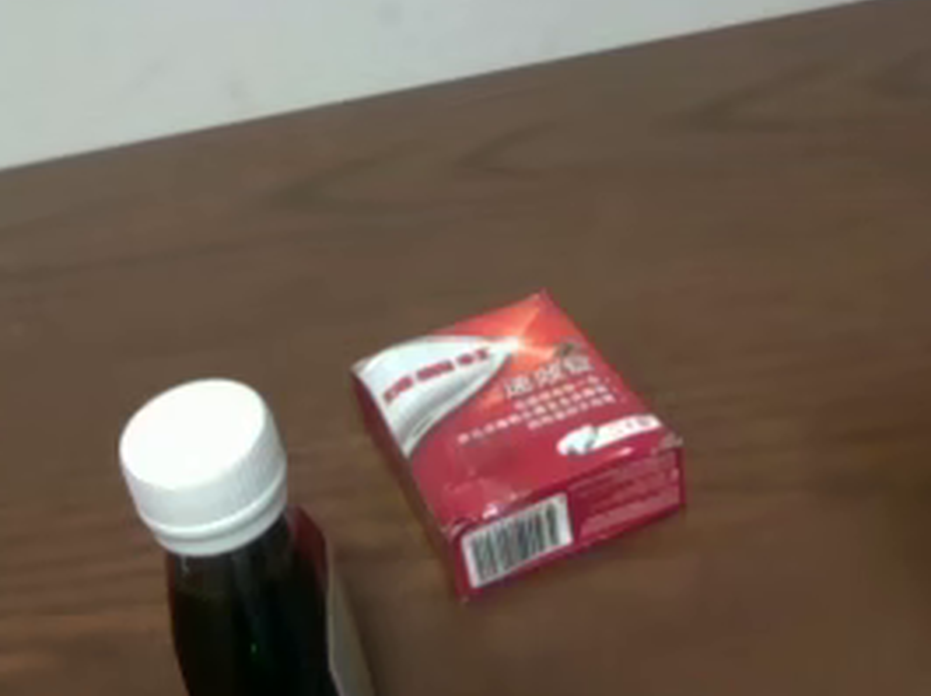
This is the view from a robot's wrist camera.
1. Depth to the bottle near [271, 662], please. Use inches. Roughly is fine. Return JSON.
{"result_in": 9}
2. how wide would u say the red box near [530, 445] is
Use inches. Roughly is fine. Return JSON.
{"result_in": 3}
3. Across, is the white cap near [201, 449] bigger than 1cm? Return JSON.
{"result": true}
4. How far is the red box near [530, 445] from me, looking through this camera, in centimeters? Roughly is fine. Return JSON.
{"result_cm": 32}
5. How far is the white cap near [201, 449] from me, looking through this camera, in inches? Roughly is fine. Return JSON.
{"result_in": 9}
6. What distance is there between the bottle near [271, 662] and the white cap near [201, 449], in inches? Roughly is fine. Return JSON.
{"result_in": 2}
